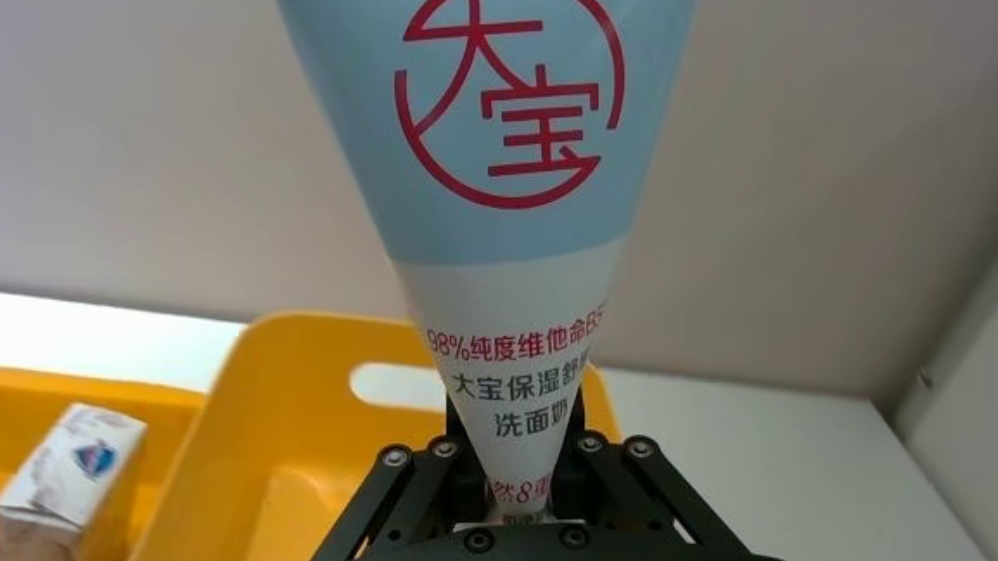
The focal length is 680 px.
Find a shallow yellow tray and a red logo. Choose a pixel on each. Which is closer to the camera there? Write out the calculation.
Shallow yellow tray: pixel (282, 445), depth ~ 42.2 cm
Red logo: pixel (528, 96), depth ~ 10.8 cm
Compare the depths: 10.8 < 42.2
Closer: red logo
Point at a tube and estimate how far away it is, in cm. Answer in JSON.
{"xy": [490, 38], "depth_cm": 10.4}
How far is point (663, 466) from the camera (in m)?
0.145
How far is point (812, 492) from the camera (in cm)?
46.7
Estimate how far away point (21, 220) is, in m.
0.483
